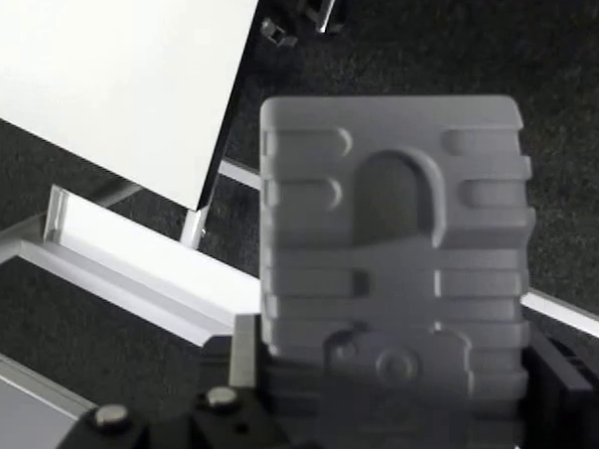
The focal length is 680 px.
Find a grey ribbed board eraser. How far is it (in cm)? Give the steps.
Location: (397, 172)
Edges: (262, 301), (519, 301)
Size in the image = 519 - 262 = 257 px
Actual size: about 5.3 cm
Distance = focal length * actual size / size in the image = 680 * 5.3 / 257 = 14.0 cm
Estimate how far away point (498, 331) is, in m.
0.140
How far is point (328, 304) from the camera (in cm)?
14.1
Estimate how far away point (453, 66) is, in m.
1.199
